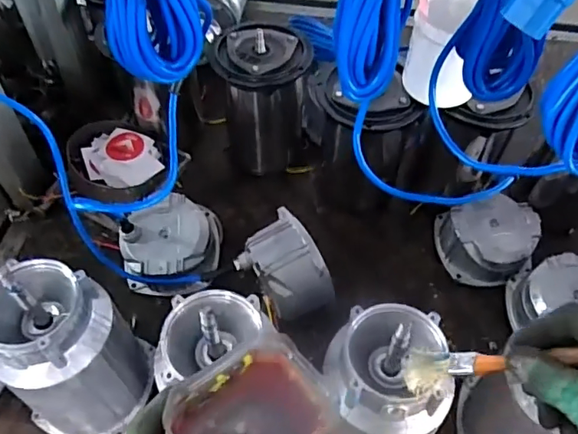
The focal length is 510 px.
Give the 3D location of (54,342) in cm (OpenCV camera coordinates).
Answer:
(-20.3, 10.8, 44.4)

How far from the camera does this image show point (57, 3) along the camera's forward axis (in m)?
0.764

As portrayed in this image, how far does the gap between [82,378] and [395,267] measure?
502mm

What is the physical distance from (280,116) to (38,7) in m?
0.407

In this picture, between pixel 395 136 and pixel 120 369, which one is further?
pixel 395 136

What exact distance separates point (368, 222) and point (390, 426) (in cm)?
42.5

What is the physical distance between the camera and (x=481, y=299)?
72.5 cm

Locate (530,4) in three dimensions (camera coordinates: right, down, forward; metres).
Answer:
(0.113, -0.100, 0.241)

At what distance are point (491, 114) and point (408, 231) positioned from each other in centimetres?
23.2

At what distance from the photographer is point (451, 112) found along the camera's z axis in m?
0.662

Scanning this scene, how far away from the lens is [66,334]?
0.452 metres

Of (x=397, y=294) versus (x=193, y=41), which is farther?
(x=397, y=294)

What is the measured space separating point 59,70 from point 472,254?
2.375 feet

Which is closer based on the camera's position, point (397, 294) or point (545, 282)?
point (545, 282)

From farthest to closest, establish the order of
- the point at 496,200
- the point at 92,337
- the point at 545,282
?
the point at 496,200 > the point at 545,282 > the point at 92,337

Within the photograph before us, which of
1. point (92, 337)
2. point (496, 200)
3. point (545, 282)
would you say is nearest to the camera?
point (92, 337)

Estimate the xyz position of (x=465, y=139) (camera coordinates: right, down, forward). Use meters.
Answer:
(0.232, -0.102, 0.673)

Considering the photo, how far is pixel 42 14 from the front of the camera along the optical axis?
0.789 metres

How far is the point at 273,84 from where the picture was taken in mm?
704

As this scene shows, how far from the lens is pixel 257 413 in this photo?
1.190ft

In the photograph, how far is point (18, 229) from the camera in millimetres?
766

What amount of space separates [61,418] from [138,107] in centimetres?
46.5

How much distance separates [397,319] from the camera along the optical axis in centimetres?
46.4
